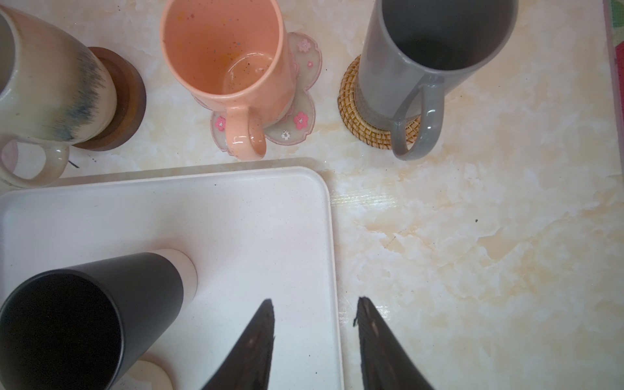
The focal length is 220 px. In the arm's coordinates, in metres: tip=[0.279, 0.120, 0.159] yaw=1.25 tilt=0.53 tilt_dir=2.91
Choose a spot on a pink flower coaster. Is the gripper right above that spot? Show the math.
Pink flower coaster: pixel (301, 111)
Spot straight below the gripper: (319, 244)
Gap right in the image ≈ -0.019 m
Gap up in the image ≈ 0.139 m
Image right, in the arm's axes = (cos(yaw), sin(yaw)) = (cos(1.25), sin(1.25)) = (0.315, 0.949)
Image up, in the arm's axes = (-sin(yaw), cos(yaw)) = (-0.949, 0.315)
Move = gap right · image right + gap up · image up = -0.019 · (0.315, 0.949) + 0.139 · (-0.949, 0.315) = (-0.138, 0.026) m
Goal = tip + move = (0.279, 0.120) + (-0.138, 0.026) = (0.141, 0.146) m
Length of the move = √((-0.138)² + 0.026²) = 0.140 m
Lined up (within 0.02 m)? 0.140 ≥ 0.02, so no
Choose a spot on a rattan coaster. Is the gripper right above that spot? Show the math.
Rattan coaster: pixel (351, 101)
Spot straight below the gripper: (319, 244)
Gap right in the image ≈ 0.037 m
Gap up in the image ≈ 0.147 m
Image right, in the arm's axes = (cos(yaw), sin(yaw)) = (cos(1.25), sin(1.25)) = (0.315, 0.949)
Image up, in the arm's axes = (-sin(yaw), cos(yaw)) = (-0.949, 0.315)
Move = gap right · image right + gap up · image up = 0.037 · (0.315, 0.949) + 0.147 · (-0.949, 0.315) = (-0.128, 0.081) m
Goal = tip + move = (0.279, 0.120) + (-0.128, 0.081) = (0.151, 0.201) m
Length of the move = √((-0.128)² + 0.081²) = 0.151 m
Lined up (within 0.02 m)? 0.151 ≥ 0.02, so no
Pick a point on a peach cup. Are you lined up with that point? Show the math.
Peach cup: pixel (226, 60)
Spot straight below the gripper: (319, 244)
Gap right in the image ≈ -0.095 m
Gap up in the image ≈ 0.182 m
Image right, in the arm's axes = (cos(yaw), sin(yaw)) = (cos(1.25), sin(1.25)) = (0.315, 0.949)
Image up, in the arm's axes = (-sin(yaw), cos(yaw)) = (-0.949, 0.315)
Move = gap right · image right + gap up · image up = -0.095 · (0.315, 0.949) + 0.182 · (-0.949, 0.315) = (-0.203, -0.033) m
Goal = tip + move = (0.279, 0.120) + (-0.203, -0.033) = (0.076, 0.087) m
Length of the move = √((-0.203)² + (-0.033)²) = 0.206 m
Lined up (within 0.02 m)? 0.206 ≥ 0.02, so no
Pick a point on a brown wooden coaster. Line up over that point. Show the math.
Brown wooden coaster: pixel (129, 101)
Spot straight below the gripper: (319, 244)
Gap right in the image ≈ -0.210 m
Gap up in the image ≈ 0.149 m
Image right, in the arm's axes = (cos(yaw), sin(yaw)) = (cos(1.25), sin(1.25)) = (0.315, 0.949)
Image up, in the arm's axes = (-sin(yaw), cos(yaw)) = (-0.949, 0.315)
Move = gap right · image right + gap up · image up = -0.210 · (0.315, 0.949) + 0.149 · (-0.949, 0.315) = (-0.208, -0.152) m
Goal = tip + move = (0.279, 0.120) + (-0.208, -0.152) = (0.071, -0.032) m
Length of the move = √((-0.208)² + (-0.152)²) = 0.258 m
Lined up to begin with (within 0.02 m)? 0.258 ≥ 0.02, so no
